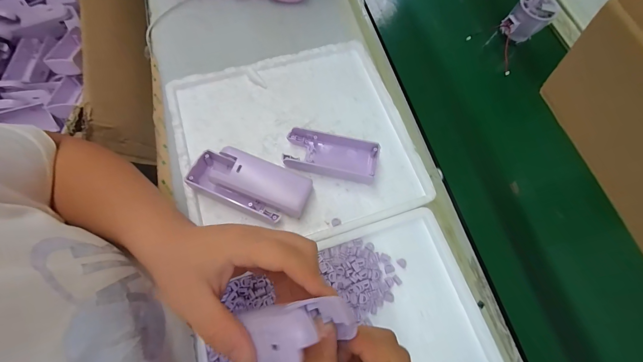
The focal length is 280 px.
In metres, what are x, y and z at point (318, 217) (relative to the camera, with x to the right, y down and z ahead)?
(-0.004, 0.041, 0.313)

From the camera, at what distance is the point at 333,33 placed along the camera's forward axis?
47.7cm

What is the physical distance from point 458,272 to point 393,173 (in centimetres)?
13.0

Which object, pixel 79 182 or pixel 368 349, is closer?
pixel 368 349

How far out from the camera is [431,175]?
357 millimetres

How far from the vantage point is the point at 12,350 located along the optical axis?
14.2cm

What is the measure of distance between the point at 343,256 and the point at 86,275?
0.214 meters

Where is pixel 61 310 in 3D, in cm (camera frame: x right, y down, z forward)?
(-15.3, 7.6, 16.3)

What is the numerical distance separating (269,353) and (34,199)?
234mm

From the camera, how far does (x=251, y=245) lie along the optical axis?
18.2 cm

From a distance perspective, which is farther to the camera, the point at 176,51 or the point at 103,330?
the point at 176,51

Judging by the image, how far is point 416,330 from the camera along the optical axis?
0.279m

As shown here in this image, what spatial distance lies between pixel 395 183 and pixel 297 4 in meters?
0.336

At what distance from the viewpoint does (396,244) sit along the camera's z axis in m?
0.307

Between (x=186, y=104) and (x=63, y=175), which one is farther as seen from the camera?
(x=186, y=104)

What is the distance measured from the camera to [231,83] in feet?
1.209

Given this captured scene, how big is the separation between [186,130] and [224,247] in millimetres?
219

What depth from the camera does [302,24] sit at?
0.461 m

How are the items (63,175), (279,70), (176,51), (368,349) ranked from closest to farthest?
(368,349)
(63,175)
(279,70)
(176,51)

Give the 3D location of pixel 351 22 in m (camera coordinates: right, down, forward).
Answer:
(0.052, -0.272, 0.473)

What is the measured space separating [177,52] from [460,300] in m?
0.529

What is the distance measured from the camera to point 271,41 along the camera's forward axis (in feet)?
1.561

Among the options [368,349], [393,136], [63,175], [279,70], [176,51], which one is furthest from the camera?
[176,51]
